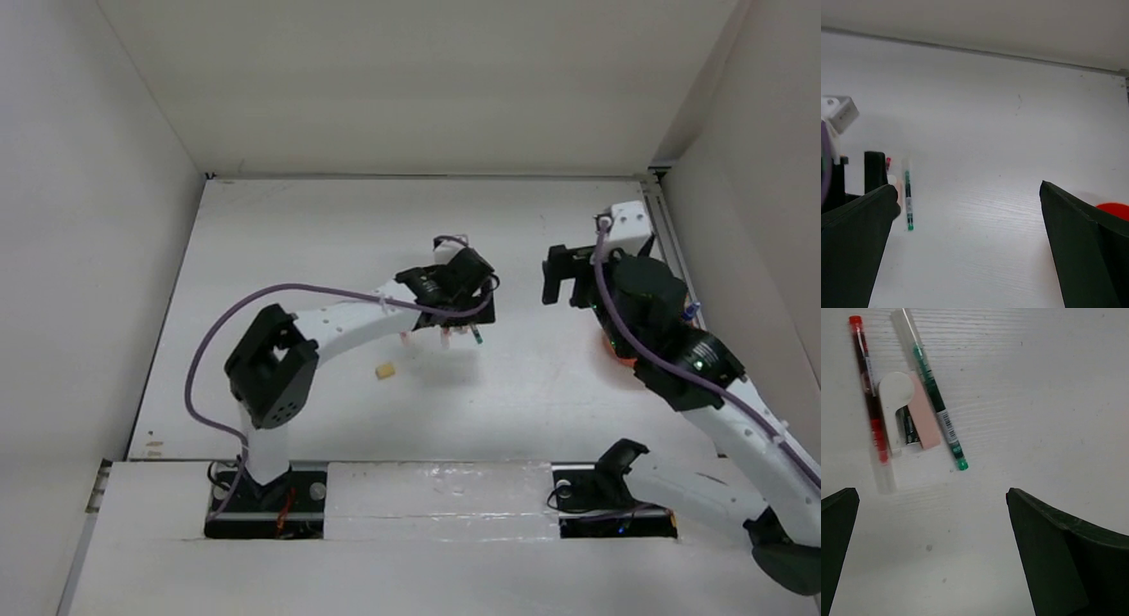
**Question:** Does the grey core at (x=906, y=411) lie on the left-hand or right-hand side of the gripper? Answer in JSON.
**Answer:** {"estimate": "left"}

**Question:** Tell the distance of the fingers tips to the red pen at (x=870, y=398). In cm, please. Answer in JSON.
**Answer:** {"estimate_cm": 9.9}

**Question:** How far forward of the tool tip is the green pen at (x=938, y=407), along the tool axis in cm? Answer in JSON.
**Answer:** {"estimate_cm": 8.9}

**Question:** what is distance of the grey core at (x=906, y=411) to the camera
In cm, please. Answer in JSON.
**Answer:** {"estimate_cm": 19.4}

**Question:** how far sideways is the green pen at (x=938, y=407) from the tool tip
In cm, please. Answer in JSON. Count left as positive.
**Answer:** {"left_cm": -0.3}

